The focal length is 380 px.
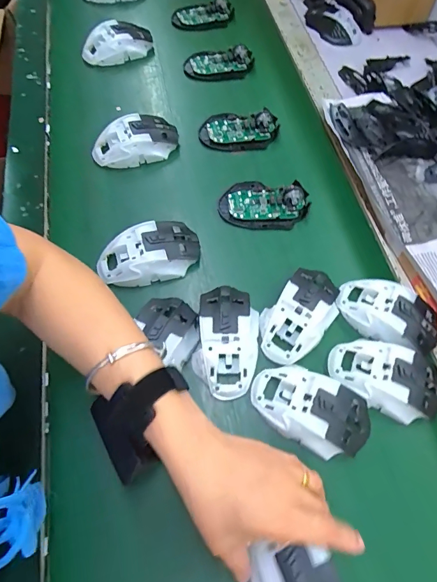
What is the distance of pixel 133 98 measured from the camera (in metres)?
0.605

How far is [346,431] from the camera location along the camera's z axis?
0.365 m

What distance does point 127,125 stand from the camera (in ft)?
1.681

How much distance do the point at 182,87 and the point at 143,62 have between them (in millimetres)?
82

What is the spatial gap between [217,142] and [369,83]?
0.301 m

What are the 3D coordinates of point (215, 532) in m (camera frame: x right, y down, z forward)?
(-0.001, 0.164, 0.277)

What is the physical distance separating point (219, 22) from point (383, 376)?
679 millimetres

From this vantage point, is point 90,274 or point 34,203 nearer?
point 90,274

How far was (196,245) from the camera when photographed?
459mm

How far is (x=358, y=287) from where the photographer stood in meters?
0.436

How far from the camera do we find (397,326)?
401 mm

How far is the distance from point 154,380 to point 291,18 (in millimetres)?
736

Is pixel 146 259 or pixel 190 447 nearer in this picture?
pixel 190 447

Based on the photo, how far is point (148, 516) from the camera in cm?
41.7

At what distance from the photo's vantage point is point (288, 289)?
41.0 centimetres

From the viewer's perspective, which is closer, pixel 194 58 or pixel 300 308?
pixel 300 308

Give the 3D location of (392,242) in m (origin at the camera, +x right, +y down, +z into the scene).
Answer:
(0.217, -0.061, 0.463)

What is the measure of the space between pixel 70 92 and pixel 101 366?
538 millimetres

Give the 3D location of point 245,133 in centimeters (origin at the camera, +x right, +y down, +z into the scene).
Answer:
(4.0, -23.2, 54.8)

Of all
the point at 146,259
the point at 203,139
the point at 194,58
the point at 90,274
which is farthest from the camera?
the point at 194,58

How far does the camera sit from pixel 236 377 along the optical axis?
39.9cm

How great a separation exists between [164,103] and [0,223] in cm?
40.2

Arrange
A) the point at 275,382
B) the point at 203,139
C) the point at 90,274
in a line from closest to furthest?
the point at 90,274 → the point at 275,382 → the point at 203,139
